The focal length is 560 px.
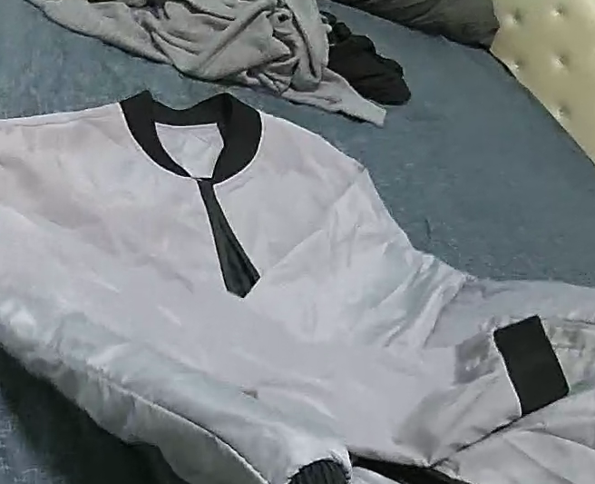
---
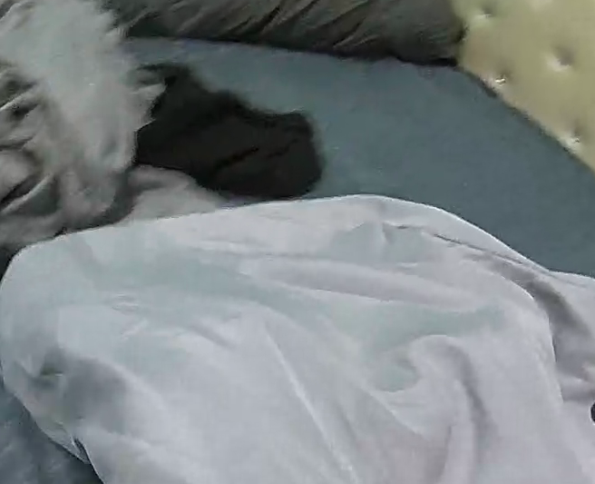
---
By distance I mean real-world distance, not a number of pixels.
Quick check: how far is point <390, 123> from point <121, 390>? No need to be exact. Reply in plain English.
The Euclidean distance from point <390, 123> to point <121, 390> measures 747 millimeters.
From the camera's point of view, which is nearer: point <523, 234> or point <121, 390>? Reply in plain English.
Depth-wise, of point <523, 234> and point <121, 390>, the nearer is point <121, 390>.
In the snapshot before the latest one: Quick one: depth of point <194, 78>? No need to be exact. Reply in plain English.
In camera coordinates, point <194, 78> has a depth of 762 millimeters.
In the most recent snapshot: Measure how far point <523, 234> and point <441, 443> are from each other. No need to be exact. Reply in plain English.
In the real scene, point <523, 234> and point <441, 443> are separated by 593 millimeters, point to point.
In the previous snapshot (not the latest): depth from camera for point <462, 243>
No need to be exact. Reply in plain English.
The distance between the lens and point <462, 243> is 777 millimeters.
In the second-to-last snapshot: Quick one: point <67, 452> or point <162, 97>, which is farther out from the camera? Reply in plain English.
Of point <162, 97> and point <67, 452>, the one sitting further away is point <162, 97>.
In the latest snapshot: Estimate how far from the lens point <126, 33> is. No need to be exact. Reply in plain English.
Point <126, 33> sits 760 millimeters from the camera.
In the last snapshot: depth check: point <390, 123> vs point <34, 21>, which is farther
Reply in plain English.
Comparing point <34, 21> and point <390, 123>, the more distant object is point <390, 123>.
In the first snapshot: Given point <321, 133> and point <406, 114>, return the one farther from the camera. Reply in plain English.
Comparing how far point <321, 133> and point <406, 114> are from the camera, the farther is point <406, 114>.
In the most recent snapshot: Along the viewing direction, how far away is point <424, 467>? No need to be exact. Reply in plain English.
Point <424, 467> has a depth from the camera of 110 millimeters.
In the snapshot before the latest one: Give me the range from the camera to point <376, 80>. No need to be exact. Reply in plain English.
Point <376, 80> appears at a camera distance of 959 millimeters.
